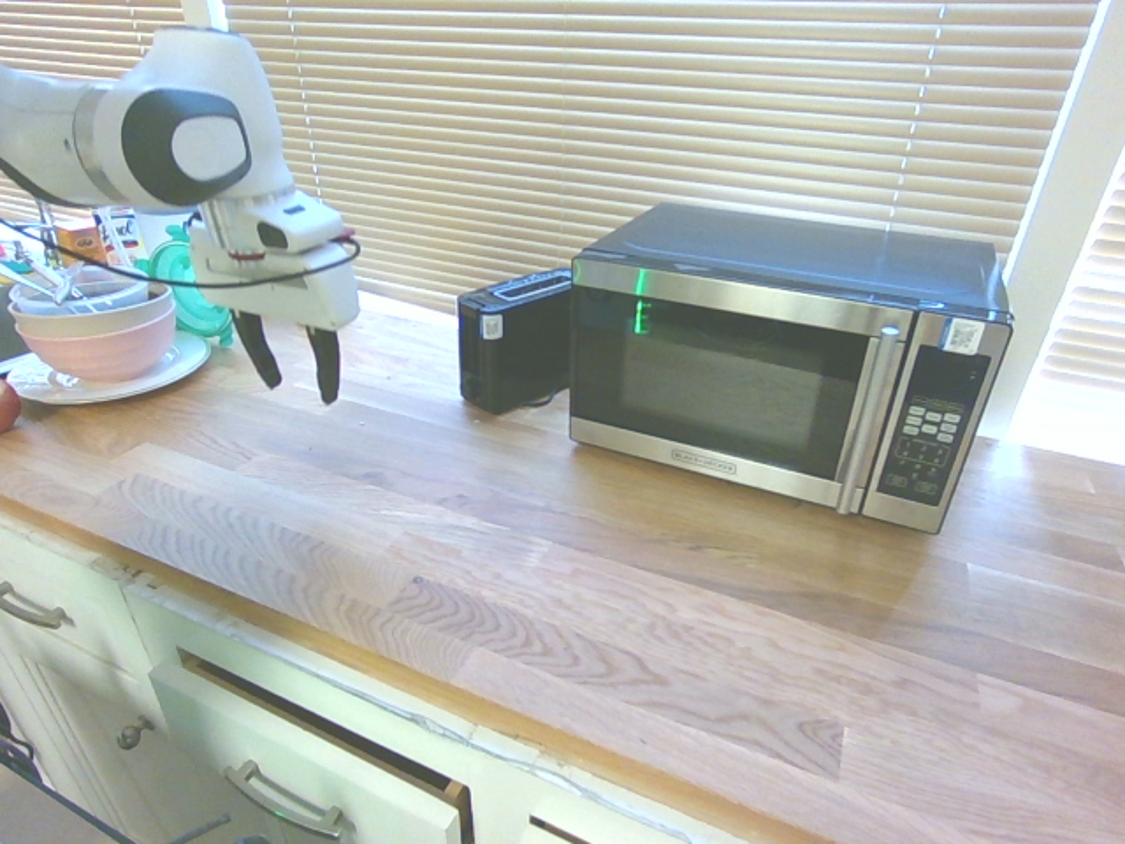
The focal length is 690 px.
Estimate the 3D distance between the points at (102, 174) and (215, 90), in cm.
10.9
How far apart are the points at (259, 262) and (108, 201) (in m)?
0.134
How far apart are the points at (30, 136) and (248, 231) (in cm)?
16.2
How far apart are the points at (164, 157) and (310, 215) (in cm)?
13.7
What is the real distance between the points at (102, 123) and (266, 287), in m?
0.198
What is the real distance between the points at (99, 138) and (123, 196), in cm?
4.6
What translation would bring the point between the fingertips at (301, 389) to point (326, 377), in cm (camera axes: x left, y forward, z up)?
-4.2, -4.3, 1.1
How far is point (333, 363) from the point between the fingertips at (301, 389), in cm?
6.8
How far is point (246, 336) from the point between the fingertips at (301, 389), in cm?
7.8
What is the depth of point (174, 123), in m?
0.510
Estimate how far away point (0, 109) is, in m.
0.513
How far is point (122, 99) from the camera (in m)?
0.502
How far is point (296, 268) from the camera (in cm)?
64.3
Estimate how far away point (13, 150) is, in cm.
52.9
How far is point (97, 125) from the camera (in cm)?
50.5
